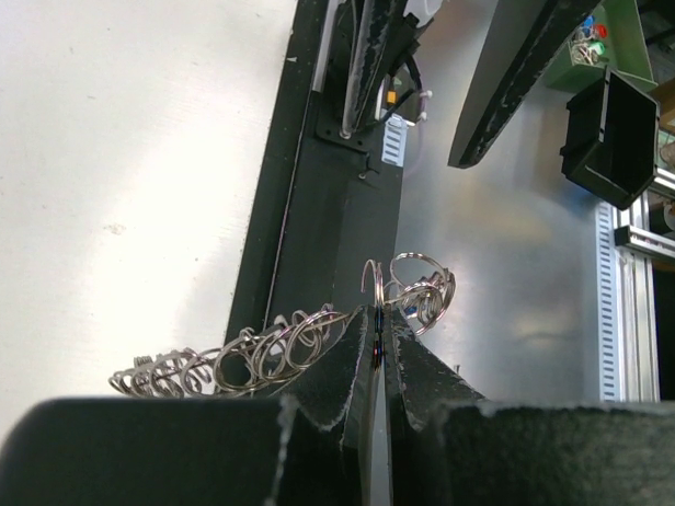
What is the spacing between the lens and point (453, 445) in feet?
0.10

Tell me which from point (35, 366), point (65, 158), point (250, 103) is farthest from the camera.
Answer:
point (250, 103)

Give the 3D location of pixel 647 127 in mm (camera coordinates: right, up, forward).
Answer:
(472, 192, 676)

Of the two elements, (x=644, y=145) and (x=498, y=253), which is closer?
(x=498, y=253)

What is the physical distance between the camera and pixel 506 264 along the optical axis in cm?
60.6

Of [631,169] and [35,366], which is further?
[631,169]

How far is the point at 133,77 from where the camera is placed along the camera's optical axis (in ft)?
1.61

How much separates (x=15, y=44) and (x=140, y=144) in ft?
0.44

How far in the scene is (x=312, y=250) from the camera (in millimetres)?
509

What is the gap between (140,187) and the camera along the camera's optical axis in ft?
1.53

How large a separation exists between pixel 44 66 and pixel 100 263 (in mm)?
193

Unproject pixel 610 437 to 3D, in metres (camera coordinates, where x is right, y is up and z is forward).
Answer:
(0.018, -0.012, 0.030)

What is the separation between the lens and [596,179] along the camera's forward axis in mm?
646

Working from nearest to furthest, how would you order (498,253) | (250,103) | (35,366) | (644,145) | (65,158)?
(35,366) → (65,158) → (250,103) → (498,253) → (644,145)

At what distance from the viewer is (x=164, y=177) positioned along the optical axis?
0.48 m

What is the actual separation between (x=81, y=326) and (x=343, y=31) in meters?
0.40

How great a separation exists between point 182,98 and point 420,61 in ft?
1.02

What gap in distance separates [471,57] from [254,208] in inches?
15.66

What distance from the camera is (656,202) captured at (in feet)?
2.49

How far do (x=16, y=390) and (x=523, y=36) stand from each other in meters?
0.44

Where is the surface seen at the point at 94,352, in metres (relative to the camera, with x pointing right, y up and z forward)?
(-0.202, -0.083, 0.419)

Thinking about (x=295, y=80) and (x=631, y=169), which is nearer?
(x=295, y=80)

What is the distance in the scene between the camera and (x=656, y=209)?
29.39 inches
